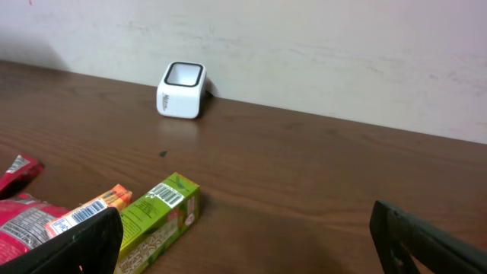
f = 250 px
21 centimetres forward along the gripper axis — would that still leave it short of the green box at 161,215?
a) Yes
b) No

b)

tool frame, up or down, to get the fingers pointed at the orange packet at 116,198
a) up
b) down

b)

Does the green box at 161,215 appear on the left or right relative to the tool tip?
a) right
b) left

b)

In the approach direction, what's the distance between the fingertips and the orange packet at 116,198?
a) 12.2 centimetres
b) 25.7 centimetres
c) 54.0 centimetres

a)

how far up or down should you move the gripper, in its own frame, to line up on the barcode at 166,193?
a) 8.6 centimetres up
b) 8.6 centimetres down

b)

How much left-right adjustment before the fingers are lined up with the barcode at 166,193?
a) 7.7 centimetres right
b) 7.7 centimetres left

b)

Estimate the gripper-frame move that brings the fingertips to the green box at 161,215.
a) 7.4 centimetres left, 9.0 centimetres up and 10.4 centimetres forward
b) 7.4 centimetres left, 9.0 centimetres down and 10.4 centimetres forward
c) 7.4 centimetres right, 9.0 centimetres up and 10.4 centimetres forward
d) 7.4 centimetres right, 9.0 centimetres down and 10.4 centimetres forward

b)

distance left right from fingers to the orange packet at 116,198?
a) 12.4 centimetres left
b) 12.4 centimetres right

a)

